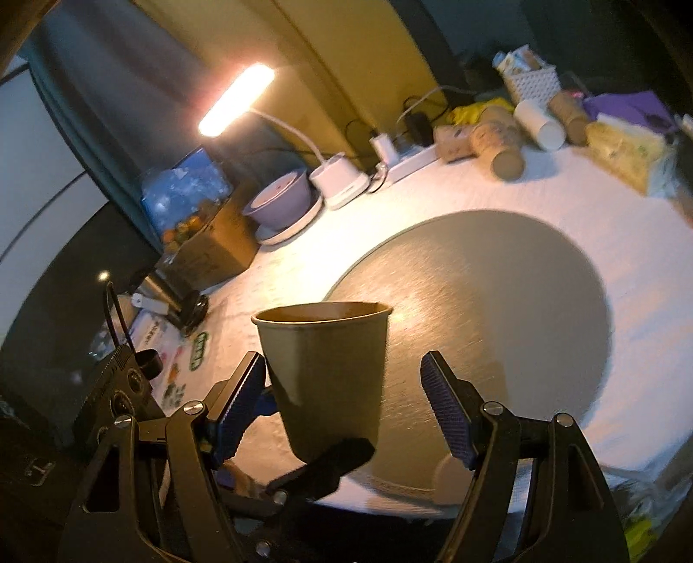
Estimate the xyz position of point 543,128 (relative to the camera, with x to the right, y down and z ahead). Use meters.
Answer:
(0.297, -0.230, 0.260)

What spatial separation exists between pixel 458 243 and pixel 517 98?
0.333 metres

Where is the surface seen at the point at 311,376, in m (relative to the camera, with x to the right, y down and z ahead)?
(-0.012, 0.036, 0.099)

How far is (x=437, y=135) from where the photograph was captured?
38.4 centimetres

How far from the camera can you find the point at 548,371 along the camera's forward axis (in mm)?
141

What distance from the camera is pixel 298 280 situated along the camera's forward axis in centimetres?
41.5

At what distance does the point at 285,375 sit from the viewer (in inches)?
4.06

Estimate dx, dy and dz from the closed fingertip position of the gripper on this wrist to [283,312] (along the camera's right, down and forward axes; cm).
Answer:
(-3.5, -2.0, 1.8)

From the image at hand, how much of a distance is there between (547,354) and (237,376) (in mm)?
201

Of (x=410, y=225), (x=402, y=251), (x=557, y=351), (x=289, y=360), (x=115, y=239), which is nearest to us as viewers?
(x=289, y=360)

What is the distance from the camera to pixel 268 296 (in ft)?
1.407

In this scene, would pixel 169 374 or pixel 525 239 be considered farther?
pixel 169 374

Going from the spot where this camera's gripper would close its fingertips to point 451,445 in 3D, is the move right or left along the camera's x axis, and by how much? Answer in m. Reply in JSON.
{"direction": "right", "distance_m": 0.037}

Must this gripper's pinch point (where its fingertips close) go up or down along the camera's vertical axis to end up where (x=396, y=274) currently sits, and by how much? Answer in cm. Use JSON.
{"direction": "up", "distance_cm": 4.7}

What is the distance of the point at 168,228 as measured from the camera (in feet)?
1.688

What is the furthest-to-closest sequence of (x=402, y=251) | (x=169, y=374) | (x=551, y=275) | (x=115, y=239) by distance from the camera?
1. (x=115, y=239)
2. (x=169, y=374)
3. (x=402, y=251)
4. (x=551, y=275)

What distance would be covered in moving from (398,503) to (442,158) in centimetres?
48.9

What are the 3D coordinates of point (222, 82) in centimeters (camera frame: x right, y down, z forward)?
(-24.6, -40.8, 38.6)

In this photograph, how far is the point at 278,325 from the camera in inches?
3.92

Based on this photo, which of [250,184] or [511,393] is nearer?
[511,393]

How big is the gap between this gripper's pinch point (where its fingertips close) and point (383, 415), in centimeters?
10.4

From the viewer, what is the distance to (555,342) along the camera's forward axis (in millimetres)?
150

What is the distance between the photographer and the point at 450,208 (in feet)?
1.104

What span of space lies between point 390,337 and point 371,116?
17.40 inches

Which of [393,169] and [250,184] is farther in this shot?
[250,184]

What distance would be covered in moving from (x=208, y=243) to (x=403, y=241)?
390 millimetres

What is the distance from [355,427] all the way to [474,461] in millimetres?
59
